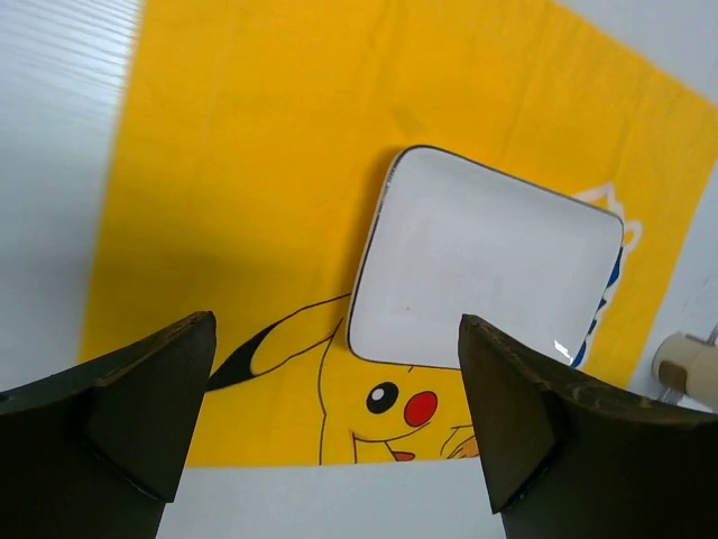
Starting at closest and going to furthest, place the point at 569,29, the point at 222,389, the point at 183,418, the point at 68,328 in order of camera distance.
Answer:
the point at 183,418, the point at 68,328, the point at 222,389, the point at 569,29

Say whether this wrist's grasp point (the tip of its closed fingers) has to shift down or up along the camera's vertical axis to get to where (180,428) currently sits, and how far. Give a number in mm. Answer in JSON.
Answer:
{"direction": "down", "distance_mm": 26}

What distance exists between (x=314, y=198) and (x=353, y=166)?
0.034 meters

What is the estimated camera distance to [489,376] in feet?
0.375

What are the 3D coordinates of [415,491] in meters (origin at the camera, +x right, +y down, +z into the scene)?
(0.062, 0.208, 0.419)

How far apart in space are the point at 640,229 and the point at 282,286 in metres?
0.374

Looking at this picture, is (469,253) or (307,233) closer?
(307,233)

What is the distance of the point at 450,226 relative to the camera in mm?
330

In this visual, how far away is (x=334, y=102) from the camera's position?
28.0cm

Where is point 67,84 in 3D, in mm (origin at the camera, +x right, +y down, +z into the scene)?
(-145, -97, 223)

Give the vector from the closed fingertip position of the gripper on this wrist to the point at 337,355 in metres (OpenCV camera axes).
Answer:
(-0.005, 0.045, 0.187)

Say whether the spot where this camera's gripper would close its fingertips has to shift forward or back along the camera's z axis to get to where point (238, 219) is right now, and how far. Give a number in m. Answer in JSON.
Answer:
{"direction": "forward", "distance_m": 0.128}

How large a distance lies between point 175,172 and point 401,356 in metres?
0.199

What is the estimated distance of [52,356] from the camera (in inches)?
10.13

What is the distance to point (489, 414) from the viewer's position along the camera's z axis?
0.115 meters

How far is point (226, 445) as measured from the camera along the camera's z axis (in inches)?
12.59

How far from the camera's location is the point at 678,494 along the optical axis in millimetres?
53

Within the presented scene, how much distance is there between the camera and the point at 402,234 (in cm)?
31.4

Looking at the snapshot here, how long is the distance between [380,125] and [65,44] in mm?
182

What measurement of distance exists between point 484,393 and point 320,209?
0.201 metres

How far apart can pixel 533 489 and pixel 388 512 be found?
1.223 ft

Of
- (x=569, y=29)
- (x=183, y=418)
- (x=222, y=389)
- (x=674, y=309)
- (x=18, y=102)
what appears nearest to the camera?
(x=183, y=418)

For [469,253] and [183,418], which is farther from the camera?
[469,253]

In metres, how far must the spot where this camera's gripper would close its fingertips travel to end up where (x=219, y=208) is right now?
0.153

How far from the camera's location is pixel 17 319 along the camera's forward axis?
9.62 inches

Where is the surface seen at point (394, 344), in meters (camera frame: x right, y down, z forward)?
(0.033, 0.053, 0.331)

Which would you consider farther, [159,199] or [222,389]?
[222,389]
